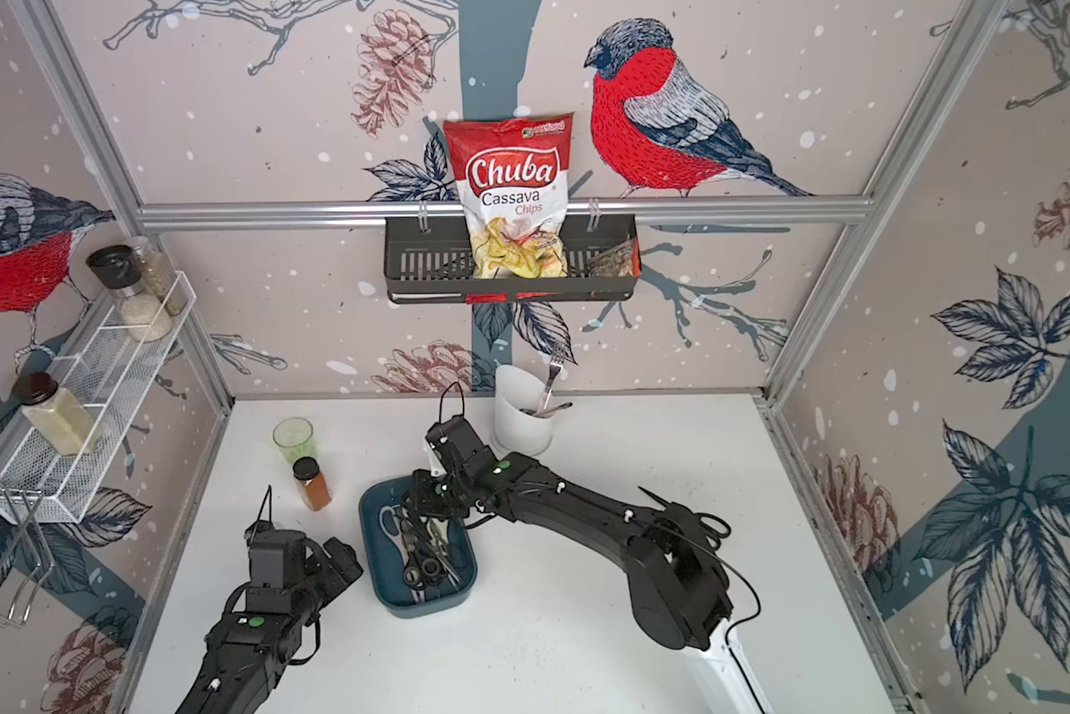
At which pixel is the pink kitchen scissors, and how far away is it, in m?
(393, 519), 1.017 m
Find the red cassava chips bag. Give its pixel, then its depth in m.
(512, 193), 0.833 m
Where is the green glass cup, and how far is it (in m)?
(296, 437), 1.116 m
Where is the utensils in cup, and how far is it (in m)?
(544, 409), 1.089 m
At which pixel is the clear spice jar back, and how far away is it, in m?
(160, 275), 0.865 m
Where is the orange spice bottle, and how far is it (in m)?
(313, 484), 1.002 m
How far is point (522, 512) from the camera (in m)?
0.696
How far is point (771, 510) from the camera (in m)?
1.050
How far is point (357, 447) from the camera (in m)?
1.147
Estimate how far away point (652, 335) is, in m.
1.194
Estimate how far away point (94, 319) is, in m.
0.843
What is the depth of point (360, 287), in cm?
109.5
